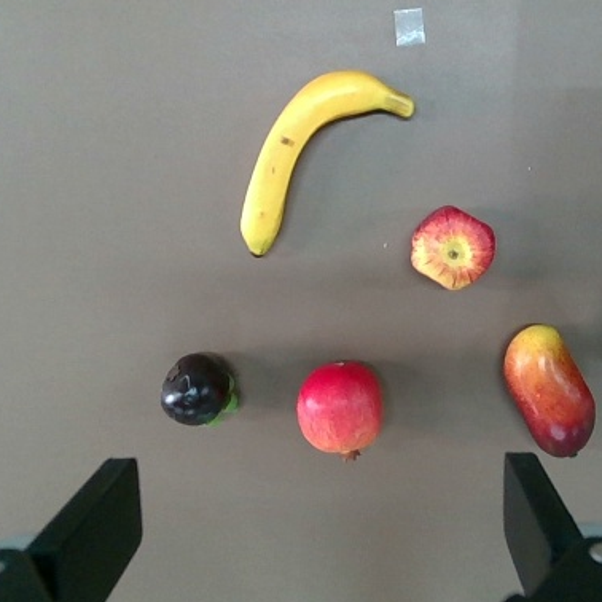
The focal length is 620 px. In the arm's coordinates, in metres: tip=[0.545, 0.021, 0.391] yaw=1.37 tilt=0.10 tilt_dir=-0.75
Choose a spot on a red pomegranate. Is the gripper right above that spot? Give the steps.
Red pomegranate: pixel (340, 408)
Where the gripper would land: (375, 230)
Offset right in the picture ~ -0.029 m
Offset up in the picture ~ -0.138 m
Picture right, in the arm's axes = (cos(yaw), sin(yaw)) = (cos(1.37), sin(1.37)) = (0.199, 0.980)
Picture up, in the arm's axes = (-sin(yaw), cos(yaw)) = (-0.980, 0.199)
Move = offset right * picture right + offset up * picture up = -0.029 * (0.199, 0.980) + (-0.138) * (-0.980, 0.199) = (0.129, -0.056) m
Target = tip + move = (0.545, 0.021) + (0.129, -0.056) = (0.674, -0.035) m
Distance to move = sqrt(0.129**2 + (-0.056)**2) = 0.141 m
Lined up (within 0.02 m)? 0.141 >= 0.02, so no
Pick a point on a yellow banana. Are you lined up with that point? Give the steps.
Yellow banana: pixel (295, 147)
Where the gripper would land: (375, 230)
Offset right in the picture ~ -0.064 m
Offset up in the picture ~ 0.076 m
Picture right, in the arm's axes = (cos(yaw), sin(yaw)) = (cos(1.37), sin(1.37)) = (0.199, 0.980)
Picture up, in the arm's axes = (-sin(yaw), cos(yaw)) = (-0.980, 0.199)
Move = offset right * picture right + offset up * picture up = -0.064 * (0.199, 0.980) + 0.076 * (-0.980, 0.199) = (-0.087, -0.048) m
Target = tip + move = (0.545, 0.021) + (-0.087, -0.048) = (0.458, -0.027) m
Distance to move = sqrt((-0.087)**2 + (-0.048)**2) = 0.099 m
Lined up (within 0.02 m)? 0.099 >= 0.02, so no
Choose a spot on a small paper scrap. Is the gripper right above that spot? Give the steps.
Small paper scrap: pixel (408, 26)
Where the gripper would land: (375, 230)
Offset right in the picture ~ 0.030 m
Offset up in the picture ~ 0.177 m
Picture right, in the arm's axes = (cos(yaw), sin(yaw)) = (cos(1.37), sin(1.37)) = (0.199, 0.980)
Picture up, in the arm's axes = (-sin(yaw), cos(yaw)) = (-0.980, 0.199)
Move = offset right * picture right + offset up * picture up = 0.030 * (0.199, 0.980) + 0.177 * (-0.980, 0.199) = (-0.167, 0.065) m
Target = tip + move = (0.545, 0.021) + (-0.167, 0.065) = (0.378, 0.086) m
Distance to move = sqrt((-0.167)**2 + 0.065**2) = 0.179 m
Lined up (within 0.02 m)? 0.179 >= 0.02, so no
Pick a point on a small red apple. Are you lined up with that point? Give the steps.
Small red apple: pixel (454, 247)
Where the gripper would land: (375, 230)
Offset right in the picture ~ 0.065 m
Offset up in the picture ~ -0.004 m
Picture right, in the arm's axes = (cos(yaw), sin(yaw)) = (cos(1.37), sin(1.37)) = (0.199, 0.980)
Picture up, in the arm's axes = (-sin(yaw), cos(yaw)) = (-0.980, 0.199)
Move = offset right * picture right + offset up * picture up = 0.065 * (0.199, 0.980) + (-0.004) * (-0.980, 0.199) = (0.017, 0.063) m
Target = tip + move = (0.545, 0.021) + (0.017, 0.063) = (0.562, 0.084) m
Distance to move = sqrt(0.017**2 + 0.063**2) = 0.065 m
Lined up (within 0.02 m)? 0.065 >= 0.02, so no
